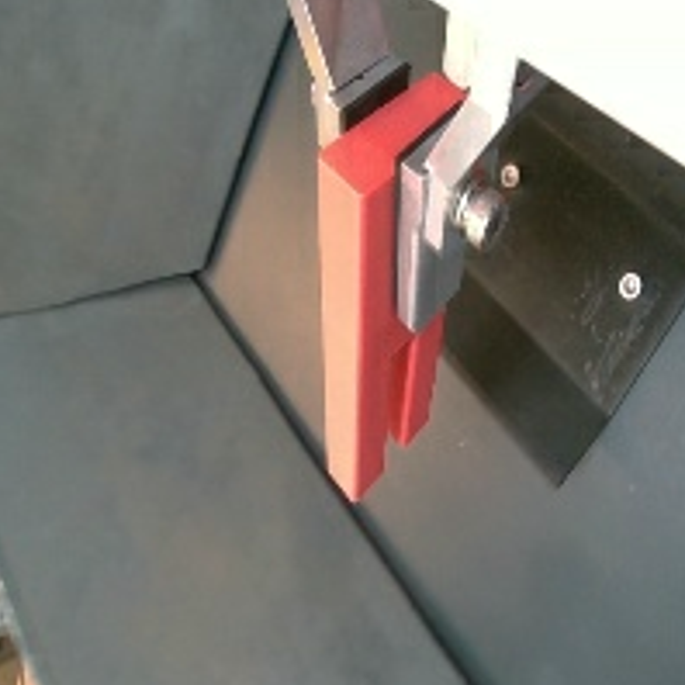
From where the camera sits, does pixel <458, 302> lie nearer than pixel <669, 461>? Answer yes or no. -> no
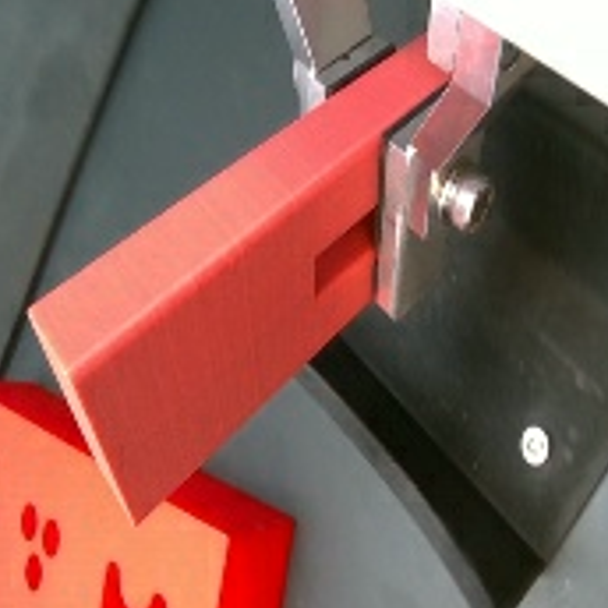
From where the camera sits, does pixel <478, 528> lie nearer than pixel <189, 510>? Answer yes or no. -> yes
